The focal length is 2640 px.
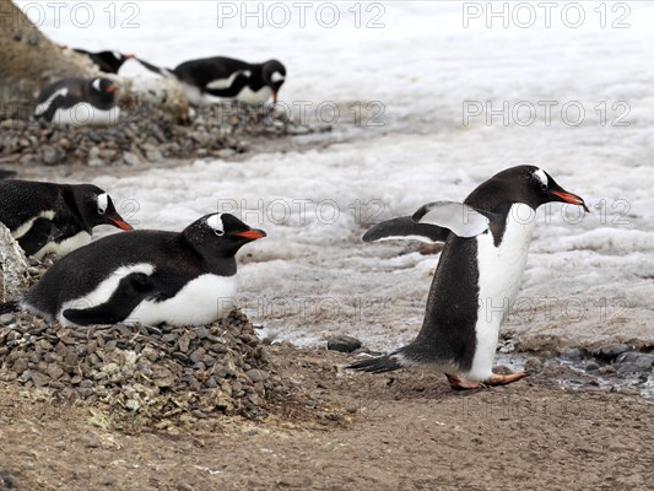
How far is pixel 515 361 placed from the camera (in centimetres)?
1306

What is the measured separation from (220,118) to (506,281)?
13.0 meters

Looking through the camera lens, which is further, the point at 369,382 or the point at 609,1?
the point at 609,1

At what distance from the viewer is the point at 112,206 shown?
13731 millimetres

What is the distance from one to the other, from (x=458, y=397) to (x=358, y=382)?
0.75 m

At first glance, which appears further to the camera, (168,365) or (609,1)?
(609,1)

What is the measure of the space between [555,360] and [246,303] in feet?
7.97

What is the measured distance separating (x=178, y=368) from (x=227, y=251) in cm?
89

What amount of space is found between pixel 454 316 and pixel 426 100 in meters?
14.1

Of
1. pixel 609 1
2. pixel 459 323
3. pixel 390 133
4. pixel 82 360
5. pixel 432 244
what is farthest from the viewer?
pixel 609 1

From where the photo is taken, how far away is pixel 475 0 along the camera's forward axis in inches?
1351

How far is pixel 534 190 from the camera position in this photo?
1205 cm

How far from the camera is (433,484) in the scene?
896 cm

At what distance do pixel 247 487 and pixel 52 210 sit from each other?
534 centimetres

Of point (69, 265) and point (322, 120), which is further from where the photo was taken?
point (322, 120)

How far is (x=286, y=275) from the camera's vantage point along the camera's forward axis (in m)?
15.7

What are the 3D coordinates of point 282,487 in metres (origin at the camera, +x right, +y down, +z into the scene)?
(-0.14, 0.79, 8.59)

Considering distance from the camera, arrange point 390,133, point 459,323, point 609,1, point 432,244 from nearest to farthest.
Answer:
1. point 459,323
2. point 432,244
3. point 390,133
4. point 609,1

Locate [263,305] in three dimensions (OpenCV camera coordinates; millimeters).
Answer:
(-359, 334, 14830)

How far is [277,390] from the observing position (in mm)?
10610

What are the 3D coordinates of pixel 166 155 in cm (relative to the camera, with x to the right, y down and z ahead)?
(-135, -76, 2224)

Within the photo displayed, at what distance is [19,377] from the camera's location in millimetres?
9590

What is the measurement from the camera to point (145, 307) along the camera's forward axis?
10.3m
